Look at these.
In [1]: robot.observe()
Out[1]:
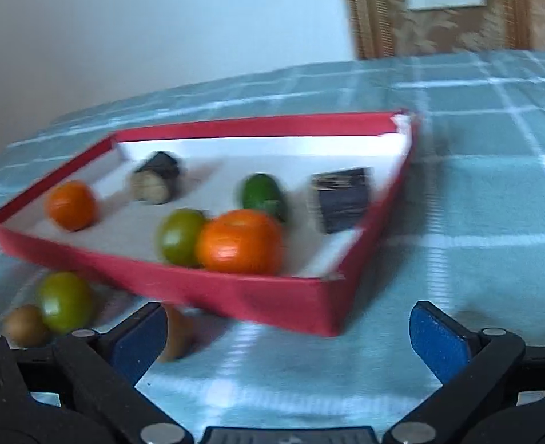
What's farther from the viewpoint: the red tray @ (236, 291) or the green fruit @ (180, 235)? The green fruit lies farther out.
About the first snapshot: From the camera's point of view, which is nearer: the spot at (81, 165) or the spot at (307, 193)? The spot at (307, 193).
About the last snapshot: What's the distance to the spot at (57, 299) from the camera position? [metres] Depth: 0.211 metres.
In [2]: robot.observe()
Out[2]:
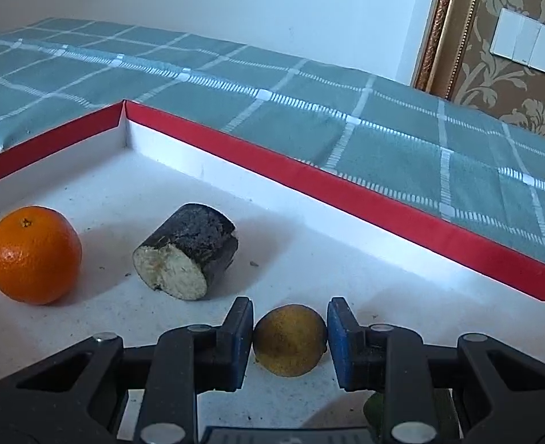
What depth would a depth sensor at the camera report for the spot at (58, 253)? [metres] I'd estimate 0.161 metres.
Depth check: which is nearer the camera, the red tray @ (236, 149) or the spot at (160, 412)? It looks like the spot at (160, 412) is nearer.
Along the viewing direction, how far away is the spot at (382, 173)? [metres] That's 0.321 metres.
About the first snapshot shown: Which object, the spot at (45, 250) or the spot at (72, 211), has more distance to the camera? The spot at (72, 211) lies farther out.
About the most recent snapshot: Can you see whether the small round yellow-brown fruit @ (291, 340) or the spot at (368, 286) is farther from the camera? It would be the spot at (368, 286).
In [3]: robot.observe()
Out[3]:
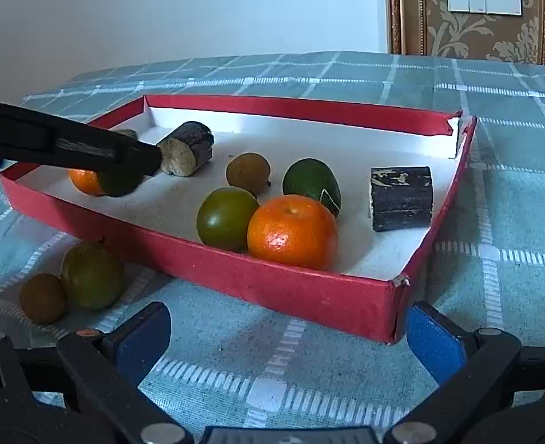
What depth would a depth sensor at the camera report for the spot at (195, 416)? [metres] It's about 0.152 metres away.
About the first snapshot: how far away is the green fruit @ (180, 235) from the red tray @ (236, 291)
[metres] 0.065 metres
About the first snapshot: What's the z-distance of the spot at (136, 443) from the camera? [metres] Roughly 0.056 metres from the viewpoint.
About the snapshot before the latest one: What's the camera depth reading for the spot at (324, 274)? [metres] The camera is 0.214 metres from the spot at (324, 274).
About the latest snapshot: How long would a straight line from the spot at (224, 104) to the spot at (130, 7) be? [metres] Just about 0.689 metres.
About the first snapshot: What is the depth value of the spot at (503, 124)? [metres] Depth: 0.334 metres.
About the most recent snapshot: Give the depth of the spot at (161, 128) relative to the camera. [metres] Its depth is about 0.425 metres.
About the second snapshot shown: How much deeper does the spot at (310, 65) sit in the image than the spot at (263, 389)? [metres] The spot at (310, 65) sits 0.354 metres further back.
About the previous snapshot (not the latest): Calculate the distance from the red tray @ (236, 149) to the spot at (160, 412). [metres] I get 0.202 metres.
